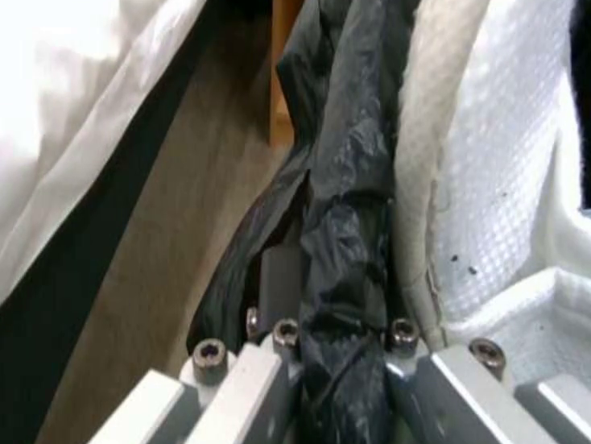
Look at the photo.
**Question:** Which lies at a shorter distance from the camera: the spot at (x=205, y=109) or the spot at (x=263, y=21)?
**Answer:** The spot at (x=205, y=109).

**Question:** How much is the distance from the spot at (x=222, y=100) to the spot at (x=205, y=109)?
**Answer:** 0.045 meters.

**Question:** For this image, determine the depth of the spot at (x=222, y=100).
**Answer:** 0.894 meters.

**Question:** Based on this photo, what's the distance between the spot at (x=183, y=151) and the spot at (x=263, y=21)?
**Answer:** 0.435 meters.

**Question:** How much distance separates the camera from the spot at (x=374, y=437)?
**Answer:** 0.086 meters.

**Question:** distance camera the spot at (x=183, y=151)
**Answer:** 0.799 meters.

